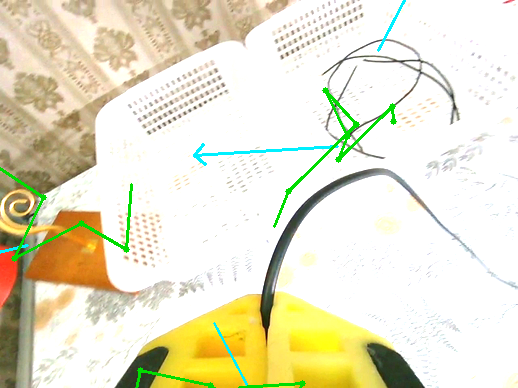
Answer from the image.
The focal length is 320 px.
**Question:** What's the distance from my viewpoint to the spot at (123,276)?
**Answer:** Around 33.0 centimeters.

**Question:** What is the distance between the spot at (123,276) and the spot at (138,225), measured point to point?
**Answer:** Around 10.3 centimeters.

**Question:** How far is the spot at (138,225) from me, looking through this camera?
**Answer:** Around 42.0 centimeters.

